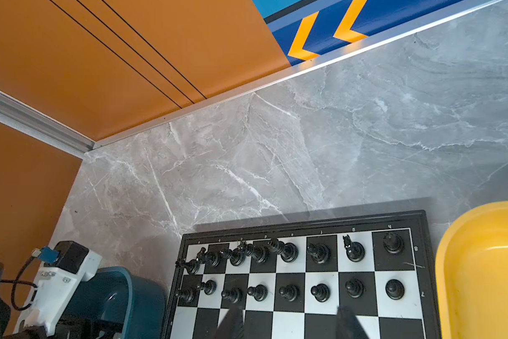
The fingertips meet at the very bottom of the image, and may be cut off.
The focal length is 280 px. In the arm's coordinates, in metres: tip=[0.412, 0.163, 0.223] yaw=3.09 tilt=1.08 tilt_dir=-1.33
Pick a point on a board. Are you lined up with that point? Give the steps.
Board: at (396, 334)
Where the gripper would land if lowered vertically: (391, 330)
Offset right in the image ≈ 0.003 m
Offset up in the image ≈ -0.002 m
Image right, in the arm's axes = (cos(yaw), sin(yaw)) = (cos(3.09), sin(3.09)) = (-0.999, 0.052)
Image up, in the arm's axes = (-sin(yaw), cos(yaw)) = (-0.052, -0.999)
Move = offset right × image right + offset up × image up = 0.003 × (-0.999, 0.052) + (-0.002) × (-0.052, -0.999) = (-0.003, 0.002) m
Goal = tip + move = (0.412, 0.163) + (-0.003, 0.002) = (0.409, 0.165) m
Length of the move = √((-0.003)² + 0.002²) = 0.004 m
Lined up (within 0.02 m)? 0.004 < 0.02, so yes
